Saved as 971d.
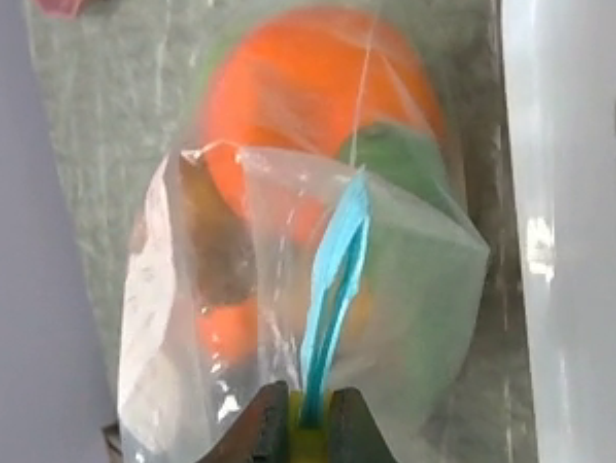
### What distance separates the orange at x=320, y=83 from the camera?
~23.0 cm.

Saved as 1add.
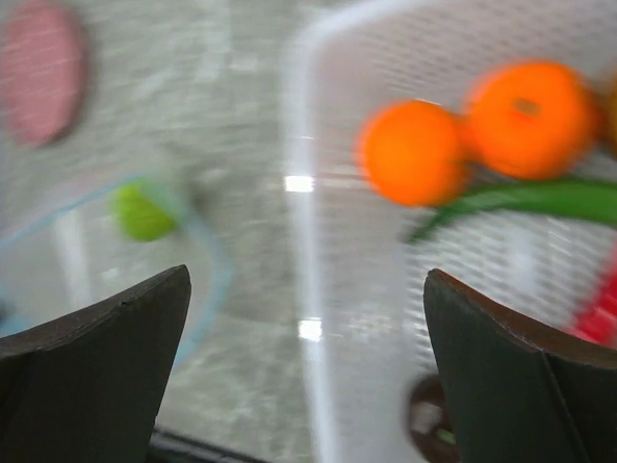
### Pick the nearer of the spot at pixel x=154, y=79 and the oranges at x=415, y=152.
The oranges at x=415, y=152.

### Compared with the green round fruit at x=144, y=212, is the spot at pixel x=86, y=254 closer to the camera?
No.

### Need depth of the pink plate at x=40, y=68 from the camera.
~57.7 cm.

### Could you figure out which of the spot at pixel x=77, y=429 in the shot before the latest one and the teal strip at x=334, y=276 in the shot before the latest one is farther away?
The spot at pixel x=77, y=429 in the shot before the latest one.

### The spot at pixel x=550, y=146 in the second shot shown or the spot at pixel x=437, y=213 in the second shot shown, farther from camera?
The spot at pixel x=437, y=213 in the second shot shown.

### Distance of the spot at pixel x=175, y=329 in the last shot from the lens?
~13.8 cm.

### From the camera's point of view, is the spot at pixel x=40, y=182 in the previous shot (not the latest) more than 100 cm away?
No.

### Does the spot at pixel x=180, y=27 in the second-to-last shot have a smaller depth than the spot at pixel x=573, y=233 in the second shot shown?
No.

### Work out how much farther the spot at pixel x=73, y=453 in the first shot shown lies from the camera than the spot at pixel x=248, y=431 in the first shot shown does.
~67.7 cm.

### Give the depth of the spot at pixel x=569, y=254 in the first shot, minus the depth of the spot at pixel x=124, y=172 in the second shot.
-37.2 cm.

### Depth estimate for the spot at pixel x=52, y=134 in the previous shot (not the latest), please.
~69.9 cm.

